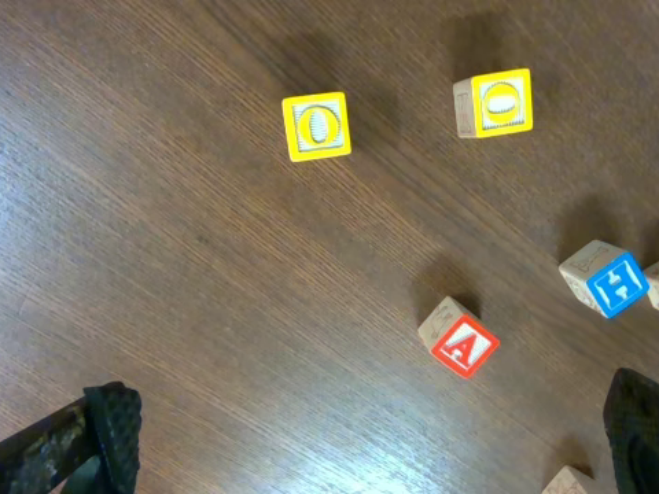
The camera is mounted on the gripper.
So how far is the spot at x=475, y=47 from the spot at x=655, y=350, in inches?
My estimate is 9.2 in.
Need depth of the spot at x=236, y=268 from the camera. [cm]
26.4 cm.
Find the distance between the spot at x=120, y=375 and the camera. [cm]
Looks like 27.8 cm.
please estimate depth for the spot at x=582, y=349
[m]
That's 0.284 m.
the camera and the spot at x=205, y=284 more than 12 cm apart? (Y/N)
Y
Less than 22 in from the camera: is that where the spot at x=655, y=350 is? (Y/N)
Y
